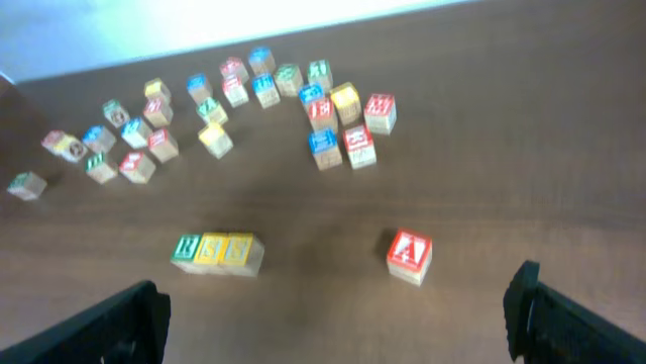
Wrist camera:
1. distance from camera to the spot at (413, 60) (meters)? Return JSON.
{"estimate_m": 0.488}
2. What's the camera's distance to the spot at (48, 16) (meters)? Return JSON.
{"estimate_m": 0.693}
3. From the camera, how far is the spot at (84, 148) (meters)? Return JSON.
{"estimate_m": 0.569}
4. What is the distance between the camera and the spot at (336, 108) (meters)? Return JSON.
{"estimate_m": 0.425}
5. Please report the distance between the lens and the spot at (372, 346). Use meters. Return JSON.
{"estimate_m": 0.270}
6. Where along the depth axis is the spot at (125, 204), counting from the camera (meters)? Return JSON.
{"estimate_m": 0.458}
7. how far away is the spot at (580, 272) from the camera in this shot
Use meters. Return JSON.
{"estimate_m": 0.263}
